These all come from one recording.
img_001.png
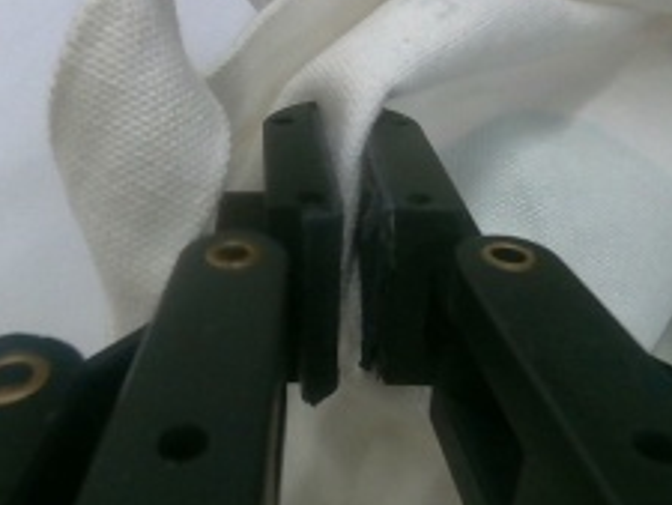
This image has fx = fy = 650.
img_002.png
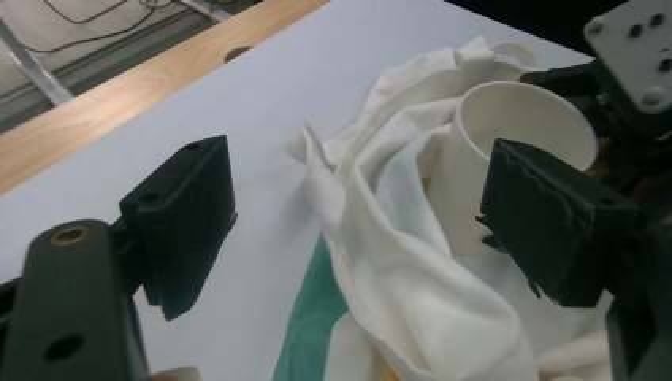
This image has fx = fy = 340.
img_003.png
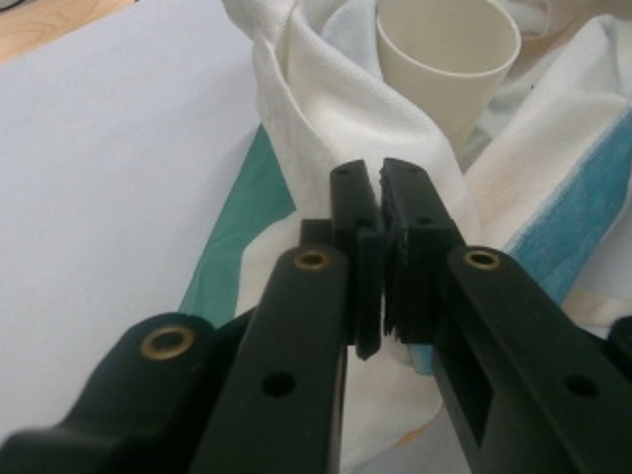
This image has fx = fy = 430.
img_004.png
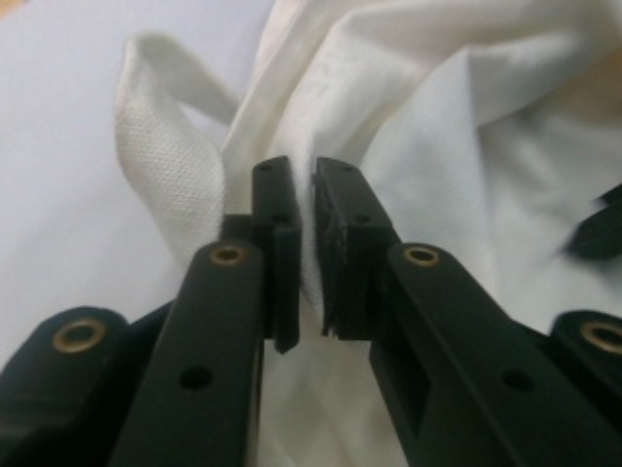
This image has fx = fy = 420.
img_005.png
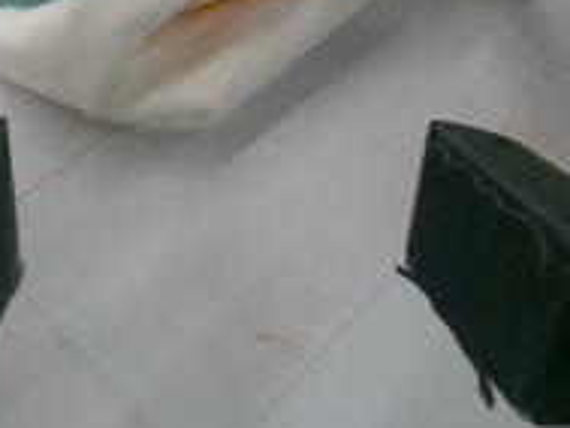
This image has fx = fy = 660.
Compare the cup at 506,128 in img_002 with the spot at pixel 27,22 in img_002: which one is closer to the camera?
the cup at 506,128 in img_002

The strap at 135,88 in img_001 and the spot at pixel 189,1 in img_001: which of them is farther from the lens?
the spot at pixel 189,1 in img_001

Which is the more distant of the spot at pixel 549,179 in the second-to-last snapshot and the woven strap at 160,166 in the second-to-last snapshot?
the spot at pixel 549,179 in the second-to-last snapshot

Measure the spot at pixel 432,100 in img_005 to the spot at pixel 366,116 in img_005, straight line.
about 2.5 centimeters

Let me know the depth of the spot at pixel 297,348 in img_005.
about 17.3 centimeters

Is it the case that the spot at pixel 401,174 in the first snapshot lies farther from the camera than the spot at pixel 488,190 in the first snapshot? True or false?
false

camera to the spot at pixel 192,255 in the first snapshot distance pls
about 7.9 centimeters

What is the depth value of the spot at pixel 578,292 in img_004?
about 17.1 centimeters

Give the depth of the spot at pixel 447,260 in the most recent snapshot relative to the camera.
about 10.8 centimeters

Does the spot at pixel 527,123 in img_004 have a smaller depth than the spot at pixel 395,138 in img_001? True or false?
false

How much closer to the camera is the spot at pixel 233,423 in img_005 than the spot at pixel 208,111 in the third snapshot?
15.7 centimeters

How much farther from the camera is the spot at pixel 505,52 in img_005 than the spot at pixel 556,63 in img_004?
8.7 centimeters

